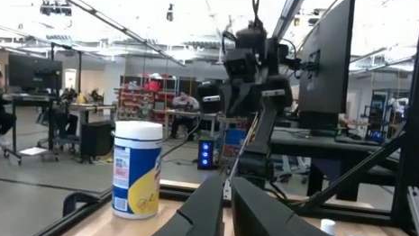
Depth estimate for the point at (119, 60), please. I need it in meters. Roughly 4.9 metres.
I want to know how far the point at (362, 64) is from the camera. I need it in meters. About 4.4 metres from the camera.
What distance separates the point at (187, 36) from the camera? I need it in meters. I'd estimate 4.8 metres.
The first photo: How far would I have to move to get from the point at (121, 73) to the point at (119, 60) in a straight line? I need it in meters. Straight line: 0.2 metres.
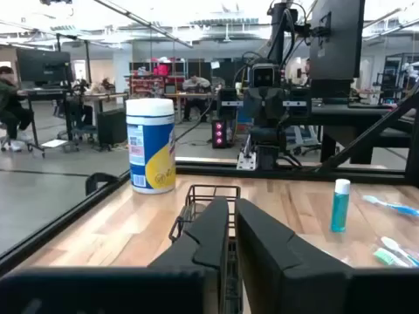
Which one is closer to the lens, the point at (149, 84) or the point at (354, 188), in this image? The nearer one is the point at (354, 188).
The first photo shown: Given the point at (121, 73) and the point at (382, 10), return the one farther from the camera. The more distant is the point at (121, 73).
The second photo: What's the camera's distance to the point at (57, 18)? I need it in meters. 4.4 metres or so.
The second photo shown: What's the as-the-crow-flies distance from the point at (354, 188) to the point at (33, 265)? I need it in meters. They're about 0.5 metres apart.
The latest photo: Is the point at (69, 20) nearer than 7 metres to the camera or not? Yep.
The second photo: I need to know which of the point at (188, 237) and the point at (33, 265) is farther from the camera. The point at (33, 265).
